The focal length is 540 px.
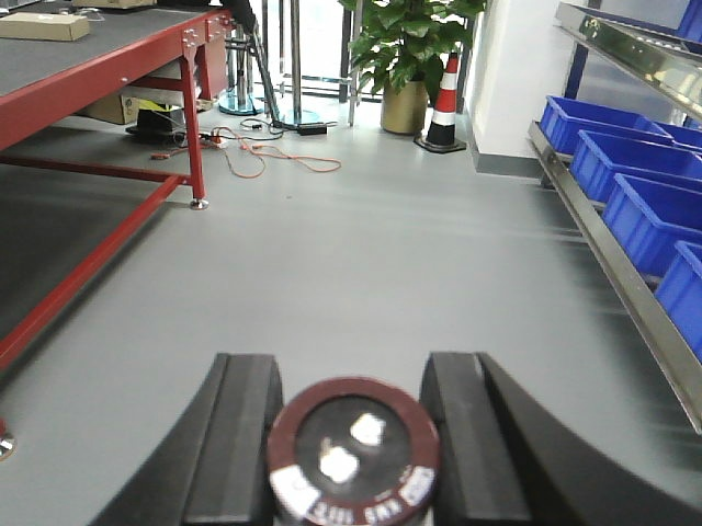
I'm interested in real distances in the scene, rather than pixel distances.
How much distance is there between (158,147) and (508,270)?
6.105 feet

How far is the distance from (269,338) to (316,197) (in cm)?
96.0

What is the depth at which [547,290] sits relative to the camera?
2009 mm

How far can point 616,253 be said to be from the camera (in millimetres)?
1674

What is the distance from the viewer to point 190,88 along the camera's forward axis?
213.8cm

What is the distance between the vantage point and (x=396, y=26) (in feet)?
9.285

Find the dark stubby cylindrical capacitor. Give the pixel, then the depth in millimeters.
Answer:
(353, 452), 91 millimeters

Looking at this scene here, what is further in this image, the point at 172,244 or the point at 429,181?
the point at 429,181

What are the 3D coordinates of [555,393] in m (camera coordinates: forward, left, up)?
(1.585, -0.591, -0.436)

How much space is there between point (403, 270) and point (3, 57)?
1.427m

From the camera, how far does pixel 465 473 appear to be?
8.7cm

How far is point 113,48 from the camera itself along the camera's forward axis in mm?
1650

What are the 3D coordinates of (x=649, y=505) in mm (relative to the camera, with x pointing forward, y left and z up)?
(72, -39, -35)

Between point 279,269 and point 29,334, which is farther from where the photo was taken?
point 279,269

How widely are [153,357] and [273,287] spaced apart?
0.479 m

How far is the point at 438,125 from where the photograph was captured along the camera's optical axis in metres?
2.979

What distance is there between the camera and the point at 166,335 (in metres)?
1.699

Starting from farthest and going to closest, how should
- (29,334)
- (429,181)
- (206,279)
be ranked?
(429,181)
(206,279)
(29,334)
